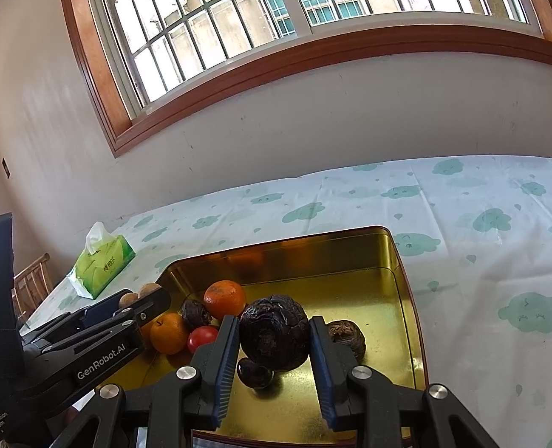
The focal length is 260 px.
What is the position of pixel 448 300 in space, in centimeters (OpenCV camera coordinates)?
(14.5, 5.9, 17.7)

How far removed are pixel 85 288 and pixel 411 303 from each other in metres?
0.491

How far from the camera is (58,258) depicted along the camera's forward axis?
1.741 meters

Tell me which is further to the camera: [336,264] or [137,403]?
[336,264]

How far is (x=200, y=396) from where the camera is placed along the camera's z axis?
65mm

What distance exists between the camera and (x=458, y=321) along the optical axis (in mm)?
157

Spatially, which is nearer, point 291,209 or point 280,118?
point 291,209

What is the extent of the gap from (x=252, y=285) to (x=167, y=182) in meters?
0.696

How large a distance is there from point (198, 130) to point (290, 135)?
0.271 metres

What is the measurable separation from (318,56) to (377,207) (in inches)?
15.20

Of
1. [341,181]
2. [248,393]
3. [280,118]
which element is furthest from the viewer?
[280,118]

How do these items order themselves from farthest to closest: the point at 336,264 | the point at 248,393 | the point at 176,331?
the point at 336,264 > the point at 176,331 > the point at 248,393

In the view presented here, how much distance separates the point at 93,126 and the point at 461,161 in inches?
46.85

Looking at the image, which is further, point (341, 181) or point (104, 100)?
point (104, 100)

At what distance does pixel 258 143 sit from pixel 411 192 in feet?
1.421

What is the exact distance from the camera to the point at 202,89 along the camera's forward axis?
621 mm

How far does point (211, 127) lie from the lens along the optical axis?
68.4 centimetres

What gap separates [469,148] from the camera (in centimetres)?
47.4

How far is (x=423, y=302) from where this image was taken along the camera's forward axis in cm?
18.7

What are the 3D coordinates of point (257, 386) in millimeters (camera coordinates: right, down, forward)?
(-13, 116, 161)

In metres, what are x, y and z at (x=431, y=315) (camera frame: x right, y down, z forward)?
(0.125, 0.069, 0.173)

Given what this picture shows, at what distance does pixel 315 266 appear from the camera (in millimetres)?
251

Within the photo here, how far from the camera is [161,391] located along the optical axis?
60 mm
